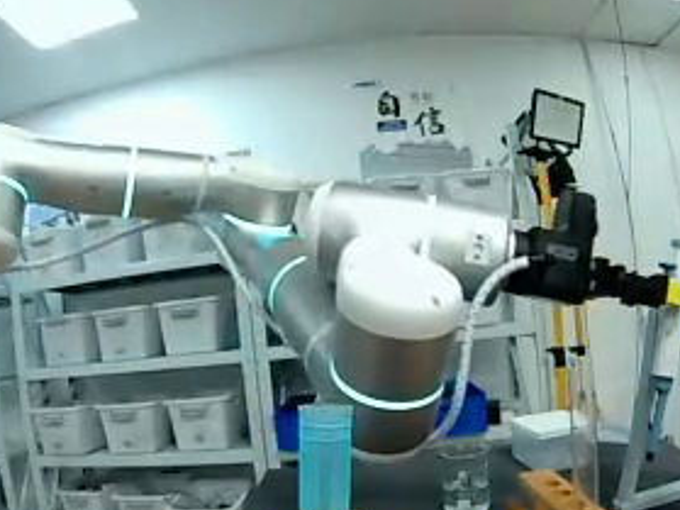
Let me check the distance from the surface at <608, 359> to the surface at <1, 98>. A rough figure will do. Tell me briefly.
Roughly 391 cm.
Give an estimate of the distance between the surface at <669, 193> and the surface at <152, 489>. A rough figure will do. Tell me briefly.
I'd say 330 cm.
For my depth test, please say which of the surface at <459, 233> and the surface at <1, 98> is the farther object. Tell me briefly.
the surface at <1, 98>
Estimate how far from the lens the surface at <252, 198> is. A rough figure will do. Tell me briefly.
It's roughly 63 cm from the lens.
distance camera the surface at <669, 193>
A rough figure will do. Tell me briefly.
The camera is 262 cm from the surface at <669, 193>.
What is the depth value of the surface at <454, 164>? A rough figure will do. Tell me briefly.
It's roughly 267 cm from the lens.
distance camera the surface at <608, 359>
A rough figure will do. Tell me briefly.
247 cm or so.
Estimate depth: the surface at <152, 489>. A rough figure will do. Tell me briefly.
Approximately 220 cm.
